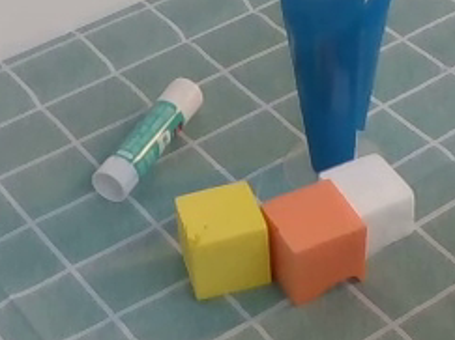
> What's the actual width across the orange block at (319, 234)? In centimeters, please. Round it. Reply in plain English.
The breadth of the orange block at (319, 234) is about 4 centimeters.
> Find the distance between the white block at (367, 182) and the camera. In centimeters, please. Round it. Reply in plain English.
The camera sees the white block at (367, 182) at a depth of 52 centimeters.
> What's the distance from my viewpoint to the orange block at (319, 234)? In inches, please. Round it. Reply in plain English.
The distance between the lens and the orange block at (319, 234) is 19 inches.
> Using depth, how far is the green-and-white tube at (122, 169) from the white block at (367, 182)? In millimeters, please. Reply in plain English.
From the green-and-white tube at (122, 169) to the white block at (367, 182) it is 121 millimeters.
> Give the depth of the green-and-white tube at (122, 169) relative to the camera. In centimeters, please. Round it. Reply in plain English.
Measured from the camera, the green-and-white tube at (122, 169) is 55 centimeters away.
